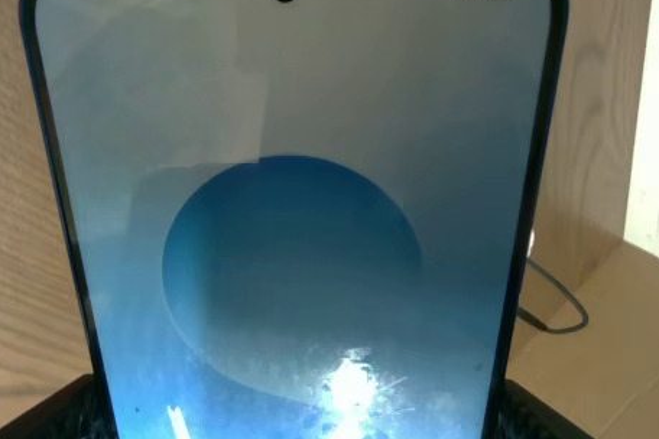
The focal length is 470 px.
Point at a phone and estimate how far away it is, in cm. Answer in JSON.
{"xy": [296, 120], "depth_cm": 7.0}
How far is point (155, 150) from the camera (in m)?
0.072
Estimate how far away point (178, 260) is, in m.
0.078
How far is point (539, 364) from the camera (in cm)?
80.9
